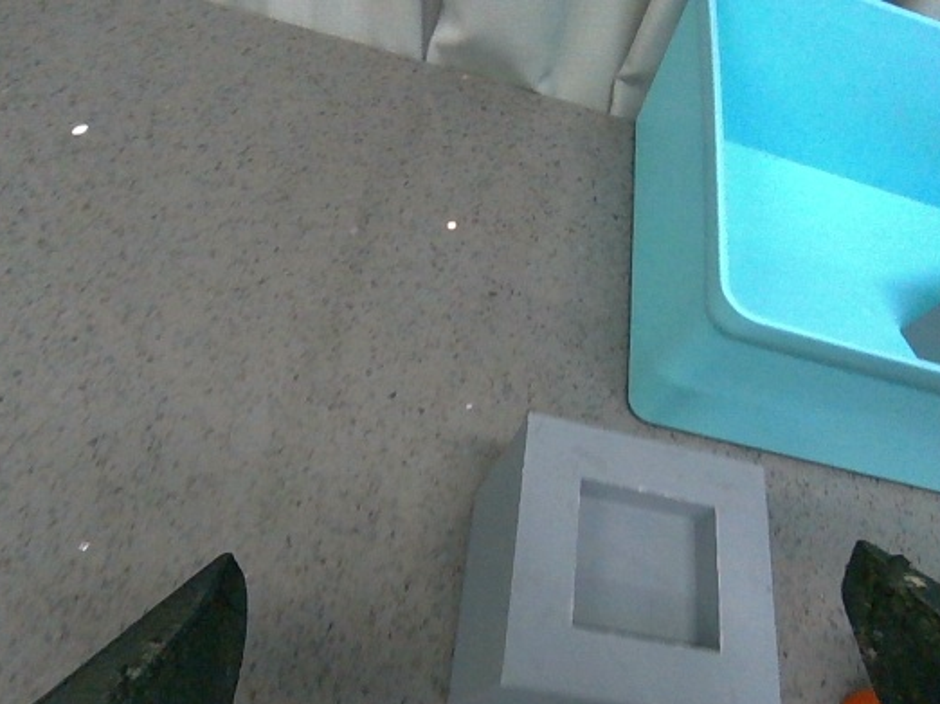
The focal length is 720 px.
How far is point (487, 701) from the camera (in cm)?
23.8
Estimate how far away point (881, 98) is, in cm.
42.4
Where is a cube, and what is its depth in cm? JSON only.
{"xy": [616, 616], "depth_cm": 23.5}
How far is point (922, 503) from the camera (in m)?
0.376
